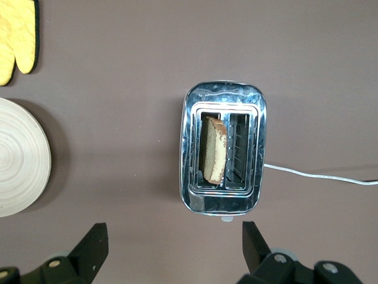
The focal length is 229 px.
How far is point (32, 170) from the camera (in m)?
0.570
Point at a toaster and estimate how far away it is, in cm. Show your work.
Location: (224, 195)
Edges: (220, 215), (225, 80)
Size in pixels = sqrt((225 - 220)^2 + (215 - 80)^2) = 135 px
True size ≈ 24.5 cm
Distance = focal length * true size / size in pixels = 229 * 24.5 / 135 = 41.6 cm
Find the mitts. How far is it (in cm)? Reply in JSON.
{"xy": [18, 35], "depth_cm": 54.6}
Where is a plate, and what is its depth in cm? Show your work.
Location: (18, 157)
Edges: (25, 109), (25, 207)
Size in pixels = 207 - 109 = 98 px
True size ≈ 25.2 cm
Distance = focal length * true size / size in pixels = 229 * 25.2 / 98 = 58.9 cm
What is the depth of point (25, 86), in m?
0.573
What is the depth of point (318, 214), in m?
0.608
